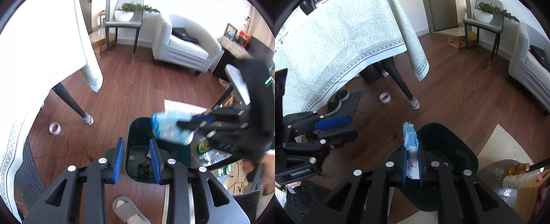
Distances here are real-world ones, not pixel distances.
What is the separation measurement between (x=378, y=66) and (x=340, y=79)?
71.7 cm

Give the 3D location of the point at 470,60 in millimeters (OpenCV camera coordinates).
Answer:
(595, -571, 856)

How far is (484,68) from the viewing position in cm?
76.2

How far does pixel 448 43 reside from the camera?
44.80 inches

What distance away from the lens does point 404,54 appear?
1161mm

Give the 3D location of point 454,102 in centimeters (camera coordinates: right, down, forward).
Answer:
(27.9, -9.4, 65.9)

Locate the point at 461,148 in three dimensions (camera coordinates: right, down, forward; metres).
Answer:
(0.151, 0.098, 0.290)

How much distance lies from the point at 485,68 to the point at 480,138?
72.0 centimetres

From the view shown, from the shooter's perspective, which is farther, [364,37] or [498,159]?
[498,159]

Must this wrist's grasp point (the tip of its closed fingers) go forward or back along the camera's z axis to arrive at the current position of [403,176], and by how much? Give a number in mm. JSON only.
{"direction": "back", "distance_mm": 59}

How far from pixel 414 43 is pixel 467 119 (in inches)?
19.87

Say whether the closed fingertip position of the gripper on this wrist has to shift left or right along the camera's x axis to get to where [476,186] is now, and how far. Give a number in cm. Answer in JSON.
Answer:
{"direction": "right", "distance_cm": 4.2}

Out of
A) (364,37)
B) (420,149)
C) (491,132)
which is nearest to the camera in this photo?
(420,149)

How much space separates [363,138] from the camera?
67.6 centimetres

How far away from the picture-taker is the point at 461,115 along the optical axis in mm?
600

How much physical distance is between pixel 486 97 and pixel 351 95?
3.990 feet

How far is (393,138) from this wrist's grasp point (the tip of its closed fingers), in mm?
519

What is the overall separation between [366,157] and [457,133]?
1.895 ft

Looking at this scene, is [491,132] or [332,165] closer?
[491,132]

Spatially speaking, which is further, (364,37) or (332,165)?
(332,165)

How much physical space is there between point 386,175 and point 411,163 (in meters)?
0.043

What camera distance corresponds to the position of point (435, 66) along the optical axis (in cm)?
88.9

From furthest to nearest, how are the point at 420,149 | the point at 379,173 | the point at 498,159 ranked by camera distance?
the point at 498,159, the point at 420,149, the point at 379,173

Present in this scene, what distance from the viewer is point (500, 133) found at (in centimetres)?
47.2

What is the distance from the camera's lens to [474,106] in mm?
605

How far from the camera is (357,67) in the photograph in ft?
0.881

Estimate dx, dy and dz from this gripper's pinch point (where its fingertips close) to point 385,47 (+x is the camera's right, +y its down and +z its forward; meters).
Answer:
(-0.079, -0.239, 0.130)
